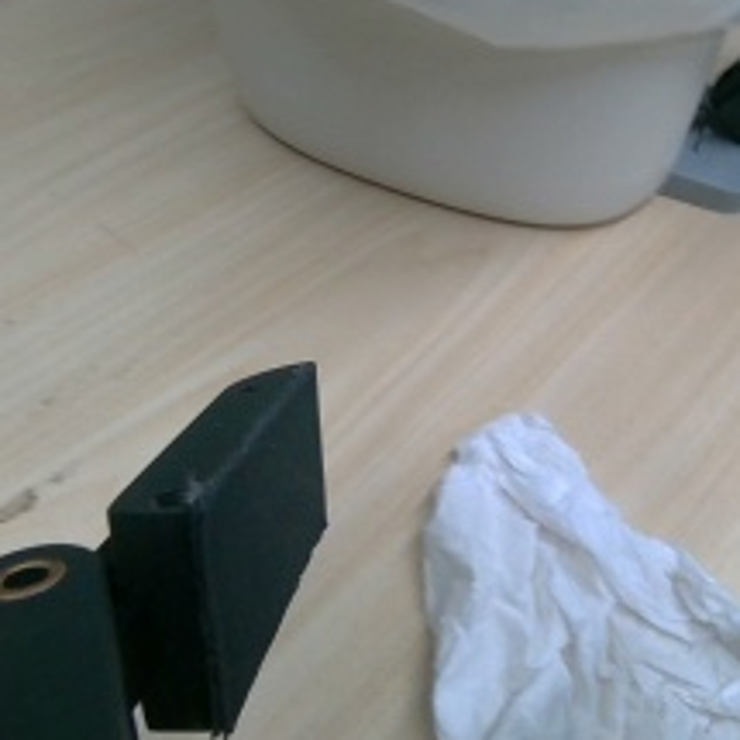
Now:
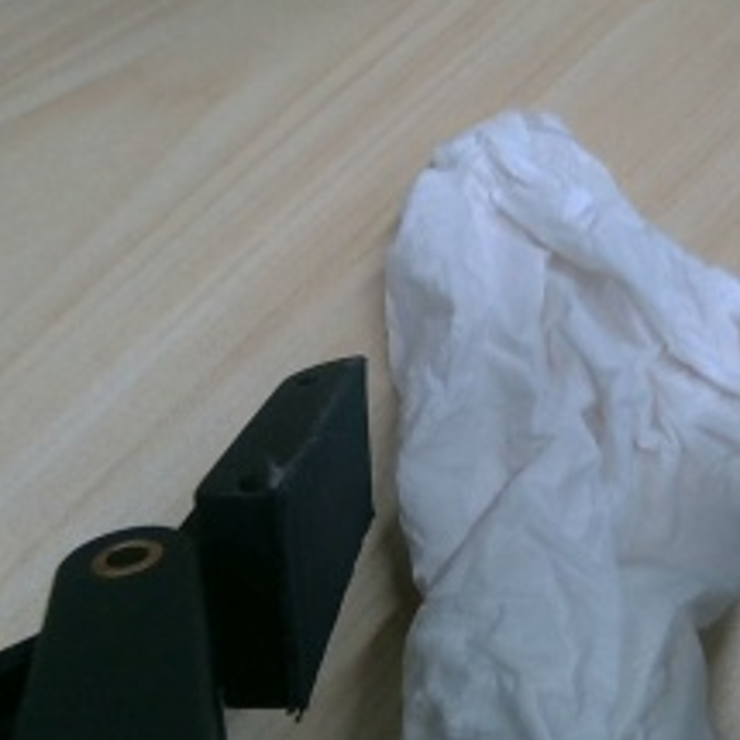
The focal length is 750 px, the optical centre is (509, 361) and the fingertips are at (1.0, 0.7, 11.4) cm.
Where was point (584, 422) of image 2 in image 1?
[561, 657]
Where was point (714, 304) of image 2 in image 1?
[653, 566]
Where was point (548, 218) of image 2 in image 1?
[538, 501]
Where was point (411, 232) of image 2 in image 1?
[443, 516]
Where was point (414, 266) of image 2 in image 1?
[446, 542]
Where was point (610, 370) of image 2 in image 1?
[580, 620]
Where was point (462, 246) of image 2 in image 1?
[478, 524]
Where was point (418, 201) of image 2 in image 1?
[447, 491]
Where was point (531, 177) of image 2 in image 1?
[526, 467]
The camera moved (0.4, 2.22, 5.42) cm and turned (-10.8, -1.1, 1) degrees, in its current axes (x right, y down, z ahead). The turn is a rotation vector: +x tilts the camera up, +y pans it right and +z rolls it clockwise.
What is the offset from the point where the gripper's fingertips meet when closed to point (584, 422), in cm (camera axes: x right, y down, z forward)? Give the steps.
Same point in image 1: (561, 657)
Lens distortion: small
Without the rotation = (561, 657) rotated by (10.8, 1.1, -1) degrees = (576, 503)
Shift in y = 503 - 422 = 81 px
Pixels from centre = 503 - 361 = 142 px
Depth = (focal length * move down - pixels from centre * move ahead) / shift = (750 * 2.22 - 142 * 5.42) / 81 = (1665 - 769.64) / 81 = 895.36 / 81 = 11.1 cm
Right of the camera = (x - centre x) * depth / focal length = (584 - 509) * 11.1 / 750 = 1.1 cm
Down from the camera = (y - centre y) * depth / focal length = (422 - 361) * 11.1 / 750 = 0.9 cm
From the fingertips = (right, down, depth) - fingertips = (1.1, 0.9, 11.1) - (1.0, 0.7, 11.4) = (0.1, 0.2, -0.3) cm
Between the fingers? yes
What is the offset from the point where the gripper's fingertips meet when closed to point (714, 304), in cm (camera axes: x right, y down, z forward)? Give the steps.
Same point in image 1: (653, 566)
Lens distortion: small
Without the rotation = (653, 566) rotated by (10.8, 1.1, -1) degrees = (665, 418)
Shift in y = 418 - 304 = 114 px
Pixels from centre = 418 - 361 = 57 px
Depth = (focal length * move down - pixels from centre * move ahead) / shift = (750 * 2.22 - 57 * 5.42) / 114 = (1665 - 308.94) / 114 = 1356.06 / 114 = 11.9 cm
Right of the camera = (x - centre x) * depth / focal length = (714 - 509) * 11.9 / 750 = 3.3 cm
Down from the camera = (y - centre y) * depth / focal length = (304 - 361) * 11.9 / 750 = -0.9 cm
From the fingertips = (right, down, depth) - fingertips = (3.3, -0.9, 11.9) - (1.0, 0.7, 11.4) = (2.3, -1.6, 0.5) cm
Between the fingers? maybe
